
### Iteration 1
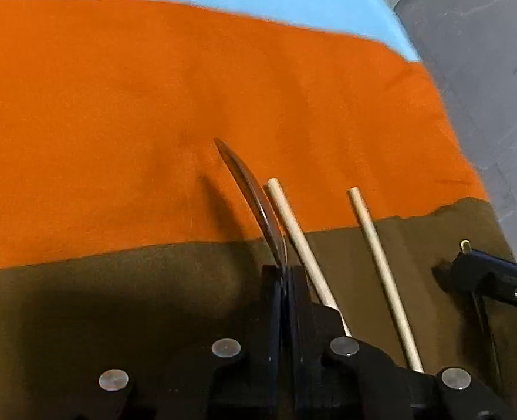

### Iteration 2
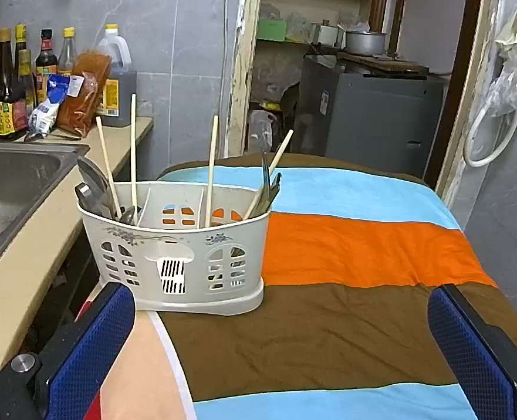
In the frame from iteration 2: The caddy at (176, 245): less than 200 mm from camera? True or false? False
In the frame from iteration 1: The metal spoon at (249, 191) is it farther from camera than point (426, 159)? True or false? False
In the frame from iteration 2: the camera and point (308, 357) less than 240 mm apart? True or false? False
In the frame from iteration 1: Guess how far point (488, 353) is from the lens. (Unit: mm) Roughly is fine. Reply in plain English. I'd say 168 mm.
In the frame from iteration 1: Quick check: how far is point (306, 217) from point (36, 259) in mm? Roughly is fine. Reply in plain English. Close to 116 mm.
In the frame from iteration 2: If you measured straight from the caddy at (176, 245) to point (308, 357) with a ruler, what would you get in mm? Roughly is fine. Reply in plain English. My estimate is 166 mm.
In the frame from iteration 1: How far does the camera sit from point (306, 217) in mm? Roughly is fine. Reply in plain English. 165 mm from the camera.
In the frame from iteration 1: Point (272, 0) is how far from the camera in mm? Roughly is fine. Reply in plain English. Estimated at 232 mm.
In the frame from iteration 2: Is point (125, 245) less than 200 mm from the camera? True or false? False
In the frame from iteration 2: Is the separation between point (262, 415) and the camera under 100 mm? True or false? False
